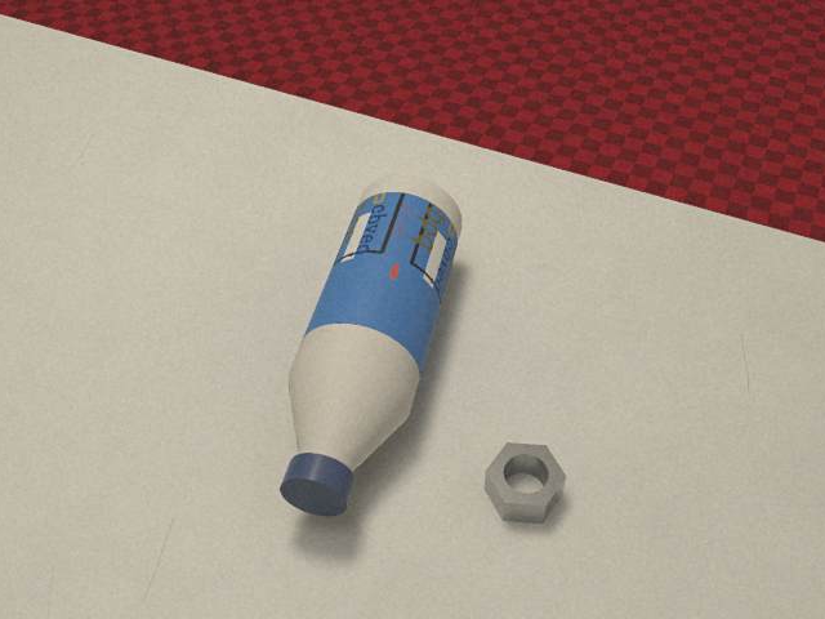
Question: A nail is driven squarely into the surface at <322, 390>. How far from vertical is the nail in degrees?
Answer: 29 degrees

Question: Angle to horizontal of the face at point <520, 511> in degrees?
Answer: 90 degrees

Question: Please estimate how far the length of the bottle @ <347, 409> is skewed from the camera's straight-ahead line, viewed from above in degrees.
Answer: 14 degrees

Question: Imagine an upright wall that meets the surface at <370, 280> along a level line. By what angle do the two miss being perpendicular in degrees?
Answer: 1 degree

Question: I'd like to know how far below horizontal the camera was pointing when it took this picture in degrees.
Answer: 48 degrees

